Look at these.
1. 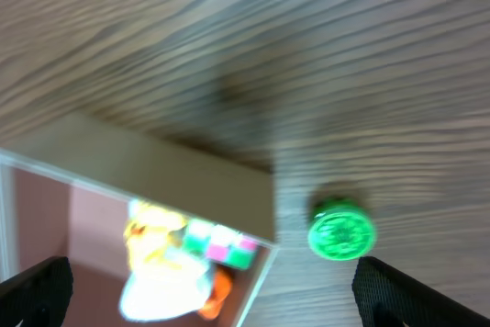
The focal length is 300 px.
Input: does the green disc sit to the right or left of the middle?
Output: right
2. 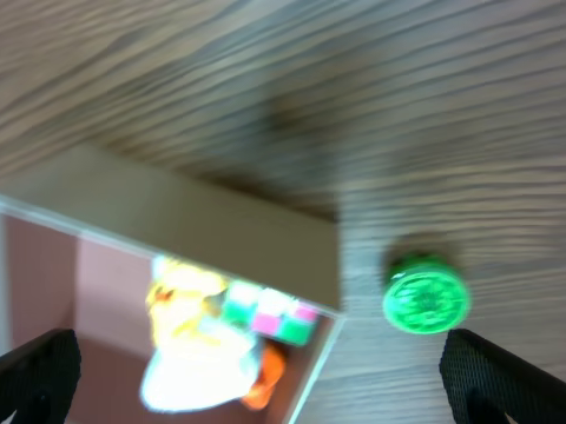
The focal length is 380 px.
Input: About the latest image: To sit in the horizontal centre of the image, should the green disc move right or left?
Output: left
